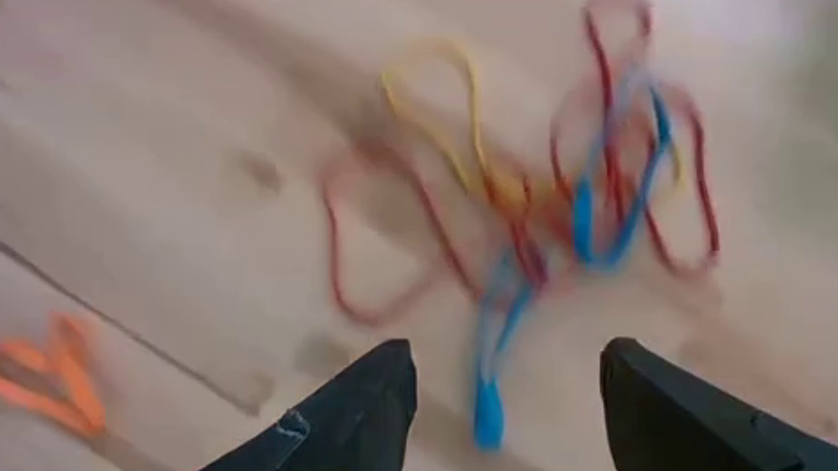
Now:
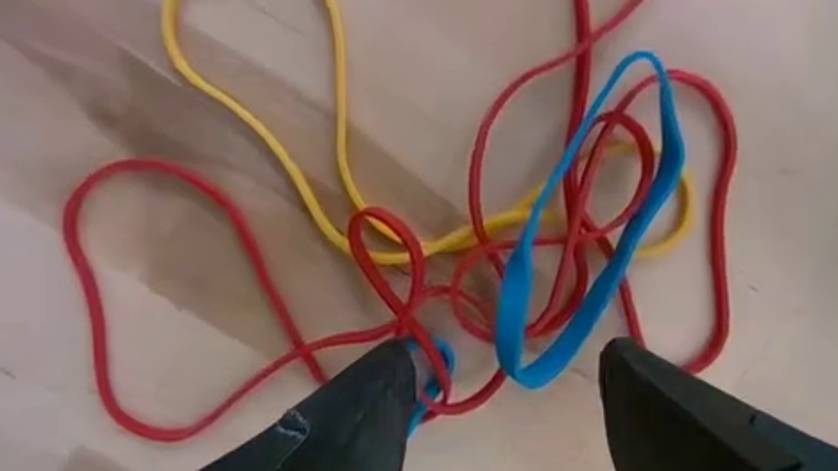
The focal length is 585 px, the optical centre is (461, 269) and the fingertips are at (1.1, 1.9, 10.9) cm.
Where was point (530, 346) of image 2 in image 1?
[596, 249]
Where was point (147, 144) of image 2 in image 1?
[369, 145]
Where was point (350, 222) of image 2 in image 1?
[484, 180]
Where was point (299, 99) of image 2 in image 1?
[453, 116]
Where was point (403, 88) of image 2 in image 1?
[510, 106]
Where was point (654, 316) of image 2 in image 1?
[670, 232]
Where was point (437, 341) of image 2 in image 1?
[537, 249]
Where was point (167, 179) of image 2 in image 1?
[379, 164]
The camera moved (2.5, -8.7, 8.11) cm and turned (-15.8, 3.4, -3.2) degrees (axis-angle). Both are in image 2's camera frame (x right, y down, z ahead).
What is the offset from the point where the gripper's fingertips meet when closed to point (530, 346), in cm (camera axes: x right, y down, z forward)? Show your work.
In image 1: (596, 249)
Lens distortion: small
With the camera's turn undone = (596, 249) rotated by (15.8, -3.4, 3.2) degrees = (571, 90)
Parallax in y = 90 - 346 = -256 px
Pixels from centre = 90 - 269 = -179 px
Depth = (focal length * move down - pixels from centre * move ahead) / parallax = (585 * (-8.7) - (-179) * 8.11) / (-256) = (-5089.5 - (-1451.69)) / (-256) = -3637.81 / (-256) = 14.2 cm
Right of the camera = (x - centre x) * depth / focal length = (530 - 461) * 14.2 / 585 = 1.7 cm
Down from the camera = (y - centre y) * depth / focal length = (346 - 269) * 14.2 / 585 = 1.9 cm
Offset = (right, down, depth) - fingertips = (1.7, 1.9, 14.2) - (1.1, 1.9, 10.9) = (0.6, 0.0, 3.3) cm
Would the fingertips close on that exact spot? no
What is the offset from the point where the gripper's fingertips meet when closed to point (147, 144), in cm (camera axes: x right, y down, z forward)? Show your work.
In image 1: (369, 145)
Lens distortion: small
With the camera's turn undone = (369, 145) rotated by (15.8, -3.4, 3.2) degrees = (334, -49)
Parallax in y = -49 - 144 = -193 px
Pixels from centre = -49 - 269 = -318 px
Depth = (focal length * move down - pixels from centre * move ahead) / parallax = (585 * (-8.7) - (-318) * 8.11) / (-193) = (-5089.5 - (-2578.98)) / (-193) = -2510.52 / (-193) = 13.0 cm
Right of the camera = (x - centre x) * depth / focal length = (147 - 461) * 13.0 / 585 = -7.0 cm
Down from the camera = (y - centre y) * depth / focal length = (144 - 269) * 13.0 / 585 = -2.8 cm
Offset = (right, down, depth) - fingertips = (-7.0, -2.8, 13.0) - (1.1, 1.9, 10.9) = (-8.1, -4.7, 2.1) cm
Would the fingertips close on that exact spot? no
